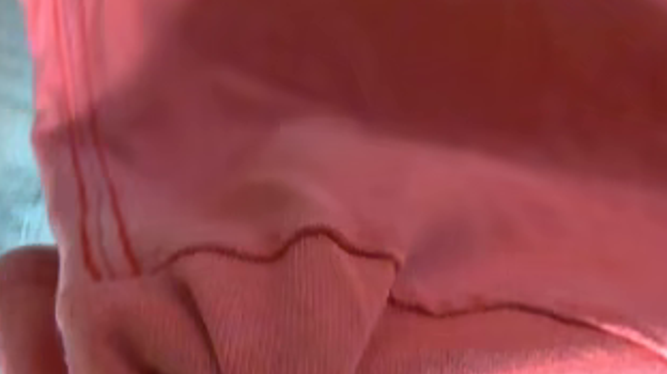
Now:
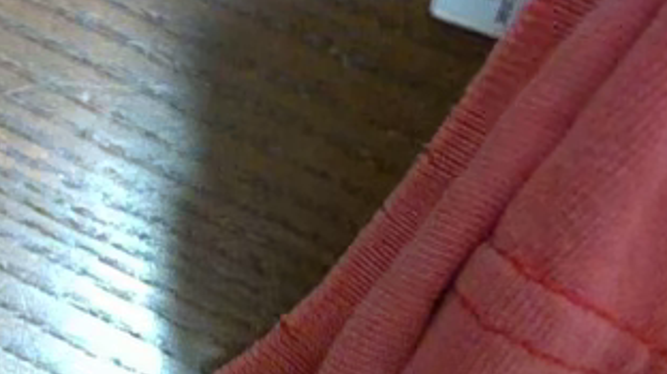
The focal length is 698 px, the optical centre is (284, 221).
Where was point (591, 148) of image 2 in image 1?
out of view
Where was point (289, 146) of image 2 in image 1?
out of view
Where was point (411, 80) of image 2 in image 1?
out of view
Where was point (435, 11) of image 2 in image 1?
out of view
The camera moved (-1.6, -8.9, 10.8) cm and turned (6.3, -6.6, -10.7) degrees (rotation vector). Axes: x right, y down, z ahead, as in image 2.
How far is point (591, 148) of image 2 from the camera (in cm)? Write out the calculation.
Match in image 1: out of view, so can't triangulate
Depth: about 7.7 cm
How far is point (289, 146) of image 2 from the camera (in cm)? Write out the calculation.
Match in image 1: out of view, so can't triangulate
Depth: about 8.7 cm
